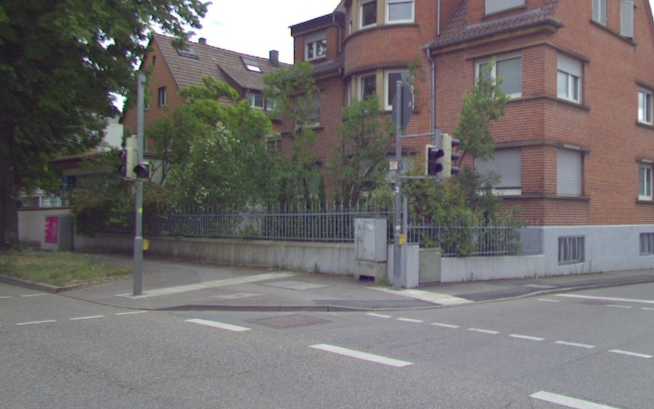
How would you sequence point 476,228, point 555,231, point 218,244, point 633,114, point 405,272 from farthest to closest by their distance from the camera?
point 633,114 > point 218,244 > point 555,231 > point 476,228 > point 405,272

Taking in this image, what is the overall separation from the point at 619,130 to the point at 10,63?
19305mm

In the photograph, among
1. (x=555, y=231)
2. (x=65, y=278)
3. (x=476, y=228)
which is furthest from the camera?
(x=555, y=231)

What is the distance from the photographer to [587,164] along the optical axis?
1849cm

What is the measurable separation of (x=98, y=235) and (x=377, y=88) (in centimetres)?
1233

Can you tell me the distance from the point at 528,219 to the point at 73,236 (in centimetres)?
1943

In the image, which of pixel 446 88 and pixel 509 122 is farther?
pixel 446 88

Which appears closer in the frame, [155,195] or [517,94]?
[517,94]

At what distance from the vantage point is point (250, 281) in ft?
49.2

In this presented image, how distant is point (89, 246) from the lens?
25.9 meters

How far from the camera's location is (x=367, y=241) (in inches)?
520

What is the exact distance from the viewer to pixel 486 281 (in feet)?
47.9

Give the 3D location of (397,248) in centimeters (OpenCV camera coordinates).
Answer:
(160, 96, 1349)

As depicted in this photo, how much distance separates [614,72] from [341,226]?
11981 millimetres

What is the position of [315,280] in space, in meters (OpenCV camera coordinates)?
(-0.24, 1.73, 14.40)

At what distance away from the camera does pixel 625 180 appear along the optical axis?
66.9 ft

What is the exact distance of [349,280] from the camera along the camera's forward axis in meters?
14.0

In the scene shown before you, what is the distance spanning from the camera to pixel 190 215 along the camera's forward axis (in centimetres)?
2146

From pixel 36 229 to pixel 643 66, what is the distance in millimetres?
27883

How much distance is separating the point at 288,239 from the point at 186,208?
5.89m

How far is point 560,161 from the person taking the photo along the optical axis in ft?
57.9

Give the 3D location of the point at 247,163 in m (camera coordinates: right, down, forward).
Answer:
(-2.31, -1.20, 18.74)

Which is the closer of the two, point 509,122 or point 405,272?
point 405,272
